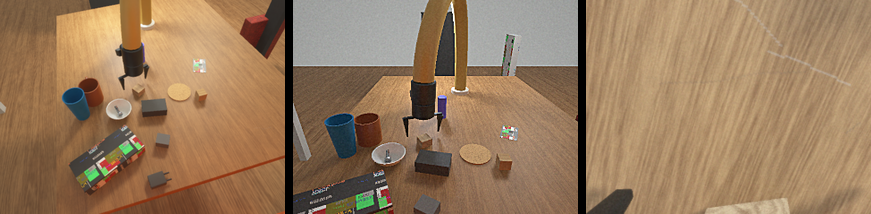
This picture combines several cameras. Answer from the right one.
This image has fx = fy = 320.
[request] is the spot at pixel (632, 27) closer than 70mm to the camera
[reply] Nope
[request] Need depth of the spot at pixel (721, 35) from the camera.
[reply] 116mm
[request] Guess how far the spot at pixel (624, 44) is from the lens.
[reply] 123mm
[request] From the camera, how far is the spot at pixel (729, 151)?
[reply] 130mm
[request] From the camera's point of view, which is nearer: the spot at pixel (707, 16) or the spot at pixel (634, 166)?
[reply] The spot at pixel (707, 16)
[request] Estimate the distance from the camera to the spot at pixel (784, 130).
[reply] 123mm
